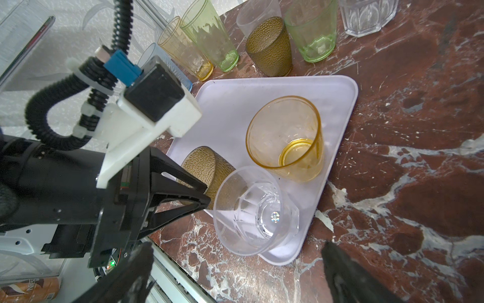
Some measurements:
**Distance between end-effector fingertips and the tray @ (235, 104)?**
33.2 cm

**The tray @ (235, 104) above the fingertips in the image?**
yes

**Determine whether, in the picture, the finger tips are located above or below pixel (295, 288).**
above

